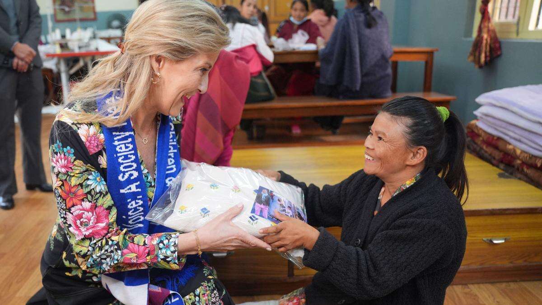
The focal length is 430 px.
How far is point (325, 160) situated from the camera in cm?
227

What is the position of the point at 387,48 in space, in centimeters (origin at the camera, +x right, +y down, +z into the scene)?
(90, -81, 331)

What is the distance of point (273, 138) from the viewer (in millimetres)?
4238

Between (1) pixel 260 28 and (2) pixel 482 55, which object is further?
(1) pixel 260 28

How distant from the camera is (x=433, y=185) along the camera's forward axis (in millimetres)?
1137

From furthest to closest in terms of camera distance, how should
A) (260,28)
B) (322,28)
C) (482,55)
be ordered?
(322,28)
(260,28)
(482,55)

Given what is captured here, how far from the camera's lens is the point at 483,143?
226cm

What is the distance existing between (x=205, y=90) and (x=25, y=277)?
1.43 m

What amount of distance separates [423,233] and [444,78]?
3036 millimetres

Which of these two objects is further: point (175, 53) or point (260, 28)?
point (260, 28)

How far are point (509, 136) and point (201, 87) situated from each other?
1615 millimetres

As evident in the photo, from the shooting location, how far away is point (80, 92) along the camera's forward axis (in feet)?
3.73

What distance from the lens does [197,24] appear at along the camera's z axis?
1.05 meters

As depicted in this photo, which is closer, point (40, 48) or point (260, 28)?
point (260, 28)

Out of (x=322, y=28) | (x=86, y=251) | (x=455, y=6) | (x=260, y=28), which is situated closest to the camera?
(x=86, y=251)

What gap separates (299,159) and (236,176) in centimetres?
109

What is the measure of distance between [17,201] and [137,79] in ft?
7.54

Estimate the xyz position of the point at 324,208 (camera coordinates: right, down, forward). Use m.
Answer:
(0.18, 0.19, 1.44)

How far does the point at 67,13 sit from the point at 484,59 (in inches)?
353

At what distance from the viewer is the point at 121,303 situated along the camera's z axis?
117cm

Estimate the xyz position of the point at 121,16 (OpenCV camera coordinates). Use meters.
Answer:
(-2.97, -2.71, 8.45)

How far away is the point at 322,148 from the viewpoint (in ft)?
8.23

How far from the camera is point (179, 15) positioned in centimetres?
103
